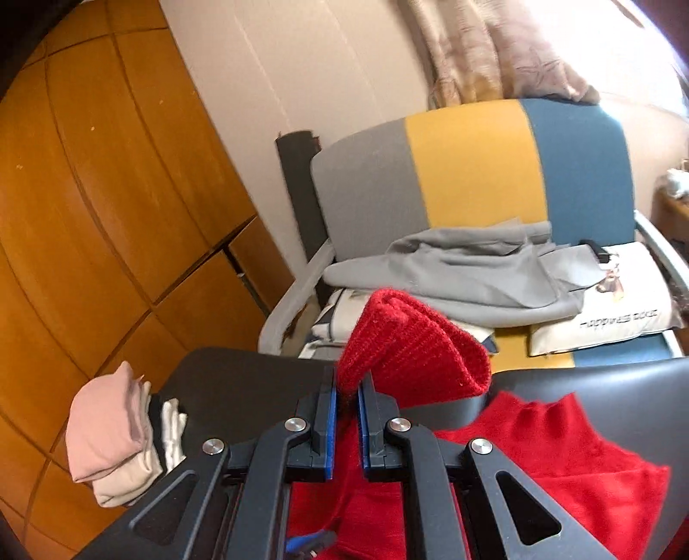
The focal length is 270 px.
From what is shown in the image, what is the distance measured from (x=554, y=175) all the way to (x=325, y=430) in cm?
84.7

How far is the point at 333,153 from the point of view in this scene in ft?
2.717

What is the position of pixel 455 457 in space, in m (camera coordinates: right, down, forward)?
(0.033, 0.046, 0.064)

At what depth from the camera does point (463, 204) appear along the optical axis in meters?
0.687

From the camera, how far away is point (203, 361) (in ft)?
2.326

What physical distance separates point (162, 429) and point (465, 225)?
37.98 inches

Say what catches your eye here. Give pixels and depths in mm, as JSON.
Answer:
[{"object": "ribbed cuff", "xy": [413, 340], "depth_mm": 110}]

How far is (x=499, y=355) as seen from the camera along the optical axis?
56.2cm

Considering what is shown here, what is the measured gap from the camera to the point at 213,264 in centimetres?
108.8

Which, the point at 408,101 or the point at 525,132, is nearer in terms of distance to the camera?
the point at 525,132

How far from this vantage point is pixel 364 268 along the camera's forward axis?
0.808 metres

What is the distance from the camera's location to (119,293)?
2.389 ft

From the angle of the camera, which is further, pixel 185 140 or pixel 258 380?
pixel 185 140

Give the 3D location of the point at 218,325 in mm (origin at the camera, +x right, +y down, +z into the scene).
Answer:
(-561, 99, 1092)

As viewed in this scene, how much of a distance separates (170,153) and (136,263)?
0.526 metres

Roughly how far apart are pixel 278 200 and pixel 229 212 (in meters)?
0.260

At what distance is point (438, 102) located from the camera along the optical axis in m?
0.696

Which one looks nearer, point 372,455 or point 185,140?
point 372,455
